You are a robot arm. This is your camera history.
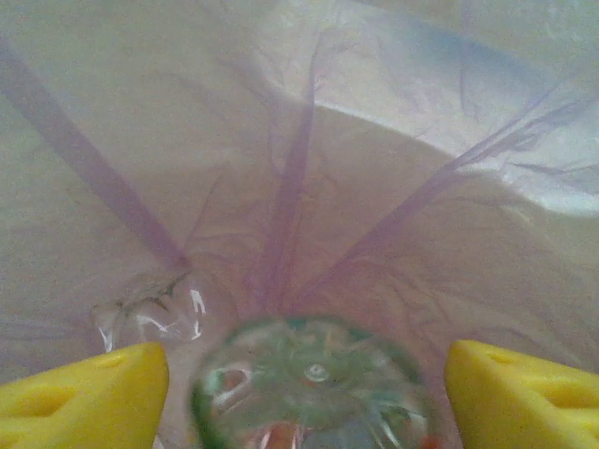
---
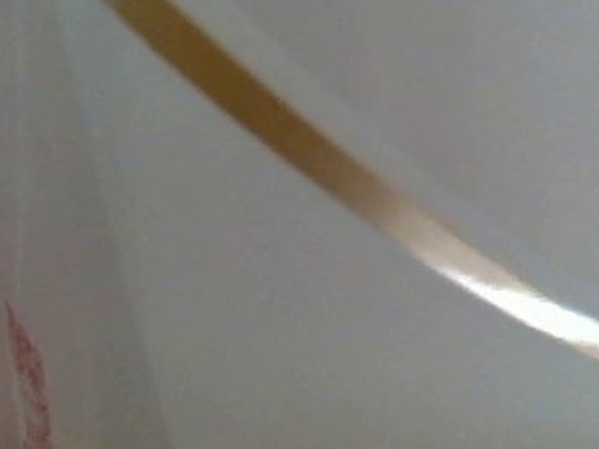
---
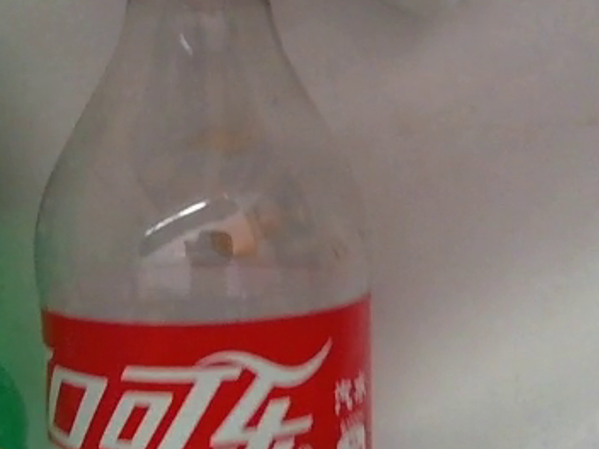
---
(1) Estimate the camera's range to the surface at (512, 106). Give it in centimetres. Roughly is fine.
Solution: ~16 cm
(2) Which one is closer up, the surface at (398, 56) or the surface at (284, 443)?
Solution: The surface at (284, 443)
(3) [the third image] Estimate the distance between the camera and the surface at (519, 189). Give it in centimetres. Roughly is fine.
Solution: ~16 cm
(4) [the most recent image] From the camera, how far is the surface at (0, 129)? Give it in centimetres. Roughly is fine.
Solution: ~16 cm
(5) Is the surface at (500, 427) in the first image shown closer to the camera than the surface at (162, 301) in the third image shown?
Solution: Yep
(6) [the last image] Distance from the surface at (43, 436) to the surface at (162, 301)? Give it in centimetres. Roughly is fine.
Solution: ~9 cm
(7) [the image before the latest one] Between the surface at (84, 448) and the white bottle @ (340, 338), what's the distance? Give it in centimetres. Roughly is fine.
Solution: ~3 cm
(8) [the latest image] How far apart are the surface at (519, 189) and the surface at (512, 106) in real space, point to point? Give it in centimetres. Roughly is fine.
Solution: ~2 cm
